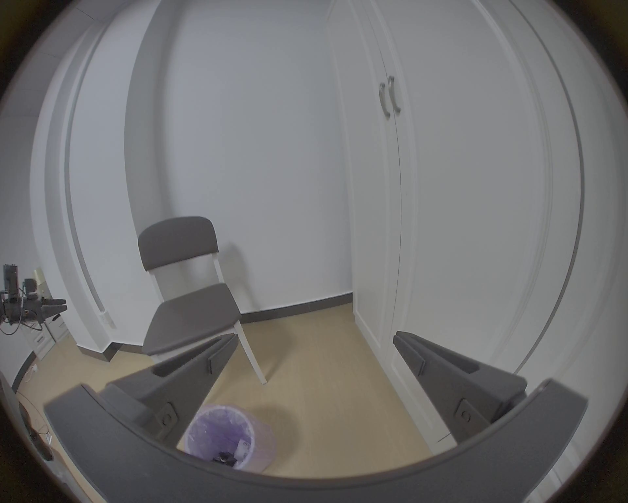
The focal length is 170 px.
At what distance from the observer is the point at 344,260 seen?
1123 millimetres

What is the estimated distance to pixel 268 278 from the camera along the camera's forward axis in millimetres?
1061

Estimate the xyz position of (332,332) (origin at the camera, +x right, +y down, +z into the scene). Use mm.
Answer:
(113, 493, 983)

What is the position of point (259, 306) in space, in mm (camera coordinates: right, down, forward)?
(-376, 369, 1109)

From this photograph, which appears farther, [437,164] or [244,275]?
[244,275]

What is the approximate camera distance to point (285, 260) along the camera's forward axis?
104.4cm

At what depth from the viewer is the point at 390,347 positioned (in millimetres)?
590

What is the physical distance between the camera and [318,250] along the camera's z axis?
1.064 metres

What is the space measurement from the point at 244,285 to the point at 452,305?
3.491 feet

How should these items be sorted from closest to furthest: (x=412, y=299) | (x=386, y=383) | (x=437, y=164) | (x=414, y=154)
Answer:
(x=437, y=164)
(x=414, y=154)
(x=412, y=299)
(x=386, y=383)

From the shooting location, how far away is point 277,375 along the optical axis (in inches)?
28.57

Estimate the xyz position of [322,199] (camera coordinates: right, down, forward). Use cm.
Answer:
(5.2, -30.7, 97.2)

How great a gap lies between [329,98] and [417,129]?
80.7 cm

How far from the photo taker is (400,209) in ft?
1.423

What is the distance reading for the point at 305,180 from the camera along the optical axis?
919 millimetres

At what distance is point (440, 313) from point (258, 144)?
1.064m

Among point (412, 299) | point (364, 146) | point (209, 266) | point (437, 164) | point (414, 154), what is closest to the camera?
point (437, 164)

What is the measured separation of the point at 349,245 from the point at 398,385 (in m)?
0.814

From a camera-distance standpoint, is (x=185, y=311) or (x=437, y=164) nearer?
(x=437, y=164)

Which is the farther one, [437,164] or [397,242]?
[397,242]

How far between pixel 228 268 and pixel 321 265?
1.951 feet

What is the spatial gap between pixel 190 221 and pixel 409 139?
2.969 ft

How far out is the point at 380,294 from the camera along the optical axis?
633mm
